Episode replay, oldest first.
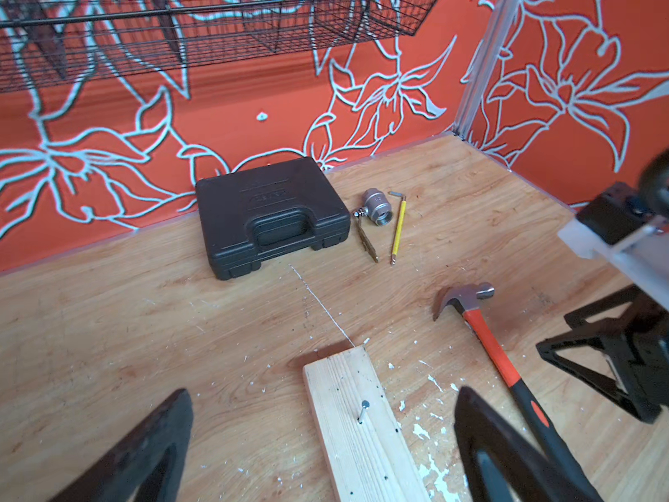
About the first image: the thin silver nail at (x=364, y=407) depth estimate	26.5 cm
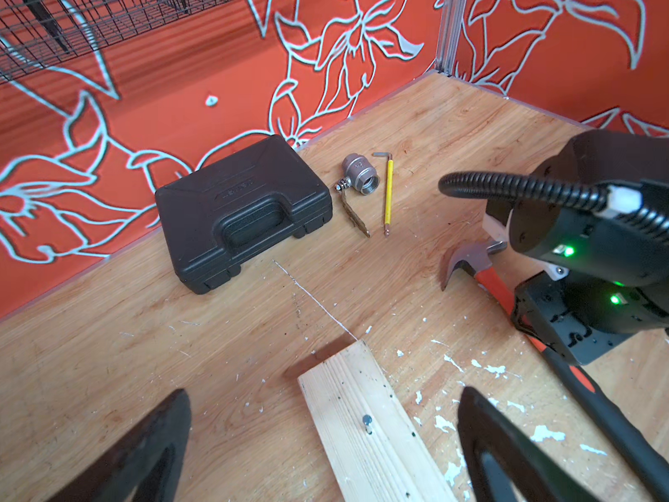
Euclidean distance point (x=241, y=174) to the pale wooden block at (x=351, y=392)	33.3 cm
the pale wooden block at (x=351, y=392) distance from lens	27.8 cm
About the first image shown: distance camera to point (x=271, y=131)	51.7 cm
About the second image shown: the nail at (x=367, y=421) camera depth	24.2 cm
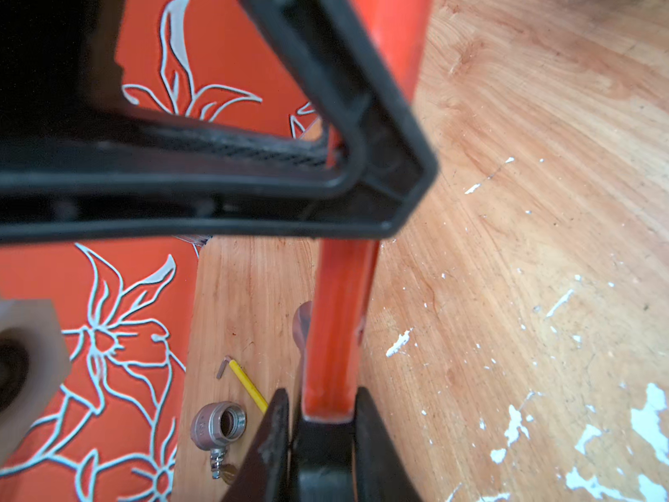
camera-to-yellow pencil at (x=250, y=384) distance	35.8 cm
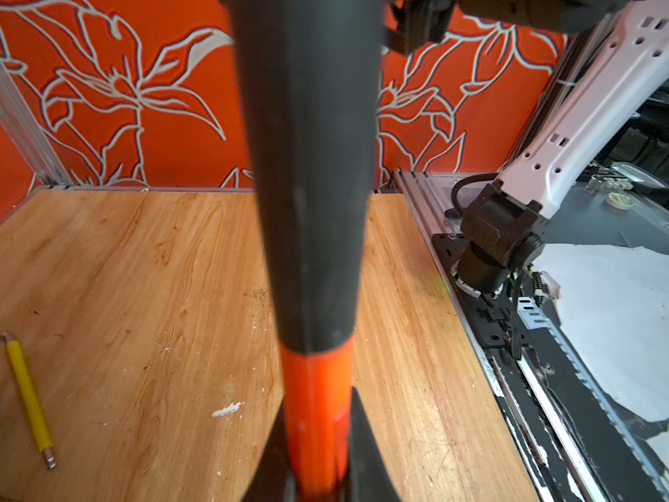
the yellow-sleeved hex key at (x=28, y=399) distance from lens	27.5 cm
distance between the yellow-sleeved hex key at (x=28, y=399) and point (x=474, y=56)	79.3 cm
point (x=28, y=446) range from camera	25.5 cm
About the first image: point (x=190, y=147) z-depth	46.1 cm
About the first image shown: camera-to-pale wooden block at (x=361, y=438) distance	29.4 cm
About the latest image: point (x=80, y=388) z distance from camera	29.2 cm
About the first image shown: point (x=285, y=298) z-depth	43.4 cm
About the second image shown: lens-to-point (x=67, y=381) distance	35.2 cm
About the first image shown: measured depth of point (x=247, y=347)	38.3 cm
